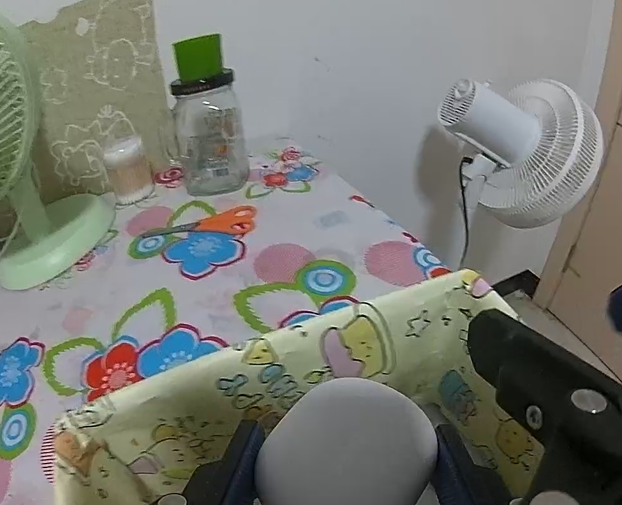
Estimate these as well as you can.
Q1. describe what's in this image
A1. A gripper holds a smooth pale rounded object over a yellow cartoon-patterned box, with orange-handled scissors, a glass jar, a small clear container and a green fan on the table behind and a white fan off to the right.

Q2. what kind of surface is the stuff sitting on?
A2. Table with a floral-print cover

Q3. Which sits in front relative to the camera, the point at (359, 0) or the yellow patterned box located at (187, 393)? Reply in plain English.
A3. Of the yellow patterned box located at (187, 393) and the point at (359, 0), the one nearer the lens is the yellow patterned box located at (187, 393).

Q4. which one is more distant the point at (489, 176) or the point at (181, 461)
Reply in plain English.
A4. Of the two, the point at (489, 176) and the point at (181, 461), the farther is the point at (489, 176).

